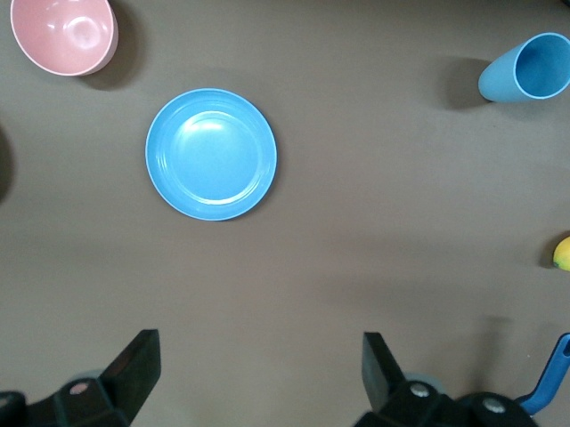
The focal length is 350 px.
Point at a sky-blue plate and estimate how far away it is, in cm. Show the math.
Location: (211, 155)
Edges: (211, 88), (211, 221)
Span in pixels = 221 - 88 = 133 px
Physical span ≈ 20.2 cm
Depth = focal length * physical span / span in pixels = 350 * 20.2 / 133 = 53.2 cm
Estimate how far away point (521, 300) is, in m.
0.591
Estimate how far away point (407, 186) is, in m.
0.554
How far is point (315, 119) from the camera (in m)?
0.535
